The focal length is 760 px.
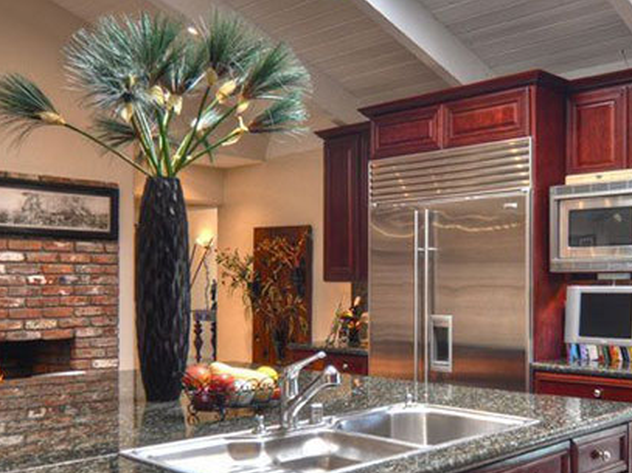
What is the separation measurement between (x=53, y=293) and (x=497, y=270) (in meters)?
3.34

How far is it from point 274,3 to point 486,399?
3.52 meters

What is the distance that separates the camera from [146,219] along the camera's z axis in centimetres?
245

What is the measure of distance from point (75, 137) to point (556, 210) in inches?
147

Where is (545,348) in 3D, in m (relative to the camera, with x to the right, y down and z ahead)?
(1.30, 0.64, 4.23)

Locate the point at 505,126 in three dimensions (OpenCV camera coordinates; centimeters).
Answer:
(109, -63, 438)

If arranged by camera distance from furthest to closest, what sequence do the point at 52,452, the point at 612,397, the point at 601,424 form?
the point at 612,397 > the point at 601,424 > the point at 52,452

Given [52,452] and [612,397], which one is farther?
[612,397]

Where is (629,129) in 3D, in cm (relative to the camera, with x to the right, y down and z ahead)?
(172, -58, 415)

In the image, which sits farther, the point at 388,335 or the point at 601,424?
the point at 388,335

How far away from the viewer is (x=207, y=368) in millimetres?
2431

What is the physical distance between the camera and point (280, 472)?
1918 mm

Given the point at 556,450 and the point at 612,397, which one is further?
the point at 612,397

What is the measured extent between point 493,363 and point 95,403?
8.21ft

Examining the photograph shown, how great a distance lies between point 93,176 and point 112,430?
4337 millimetres

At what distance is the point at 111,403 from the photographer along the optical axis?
2.49 m

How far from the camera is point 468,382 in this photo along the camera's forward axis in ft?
14.4

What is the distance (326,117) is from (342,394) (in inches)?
167

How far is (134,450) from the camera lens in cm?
182

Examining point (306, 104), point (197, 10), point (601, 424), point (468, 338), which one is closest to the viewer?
point (601, 424)

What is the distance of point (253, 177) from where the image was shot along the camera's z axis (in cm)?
757

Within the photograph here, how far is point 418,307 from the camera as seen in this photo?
15.4 ft

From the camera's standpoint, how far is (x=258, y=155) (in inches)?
290
